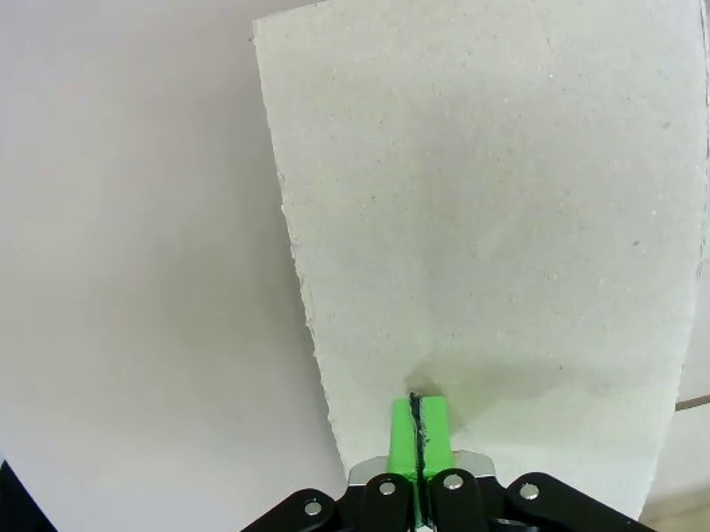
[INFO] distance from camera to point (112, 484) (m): 0.33
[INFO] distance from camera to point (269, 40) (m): 0.12
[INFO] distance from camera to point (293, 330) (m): 0.25
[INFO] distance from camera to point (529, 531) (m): 0.09
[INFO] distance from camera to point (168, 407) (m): 0.28
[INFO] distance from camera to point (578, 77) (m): 0.10
